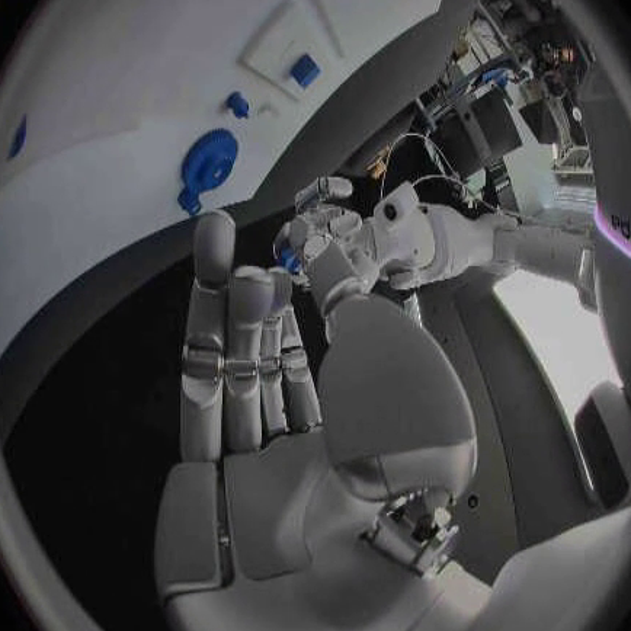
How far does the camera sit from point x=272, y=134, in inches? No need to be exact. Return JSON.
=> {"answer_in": 8}
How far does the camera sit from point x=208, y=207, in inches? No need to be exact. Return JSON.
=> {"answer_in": 9}
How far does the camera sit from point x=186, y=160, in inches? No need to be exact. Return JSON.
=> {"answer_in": 5}
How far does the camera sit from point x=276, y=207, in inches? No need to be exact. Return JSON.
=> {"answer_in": 19}
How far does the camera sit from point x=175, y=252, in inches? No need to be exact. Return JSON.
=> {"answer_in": 10}
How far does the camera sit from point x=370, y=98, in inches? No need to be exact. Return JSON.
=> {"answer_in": 11}
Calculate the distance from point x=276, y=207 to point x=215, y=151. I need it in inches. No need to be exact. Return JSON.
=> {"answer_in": 15}
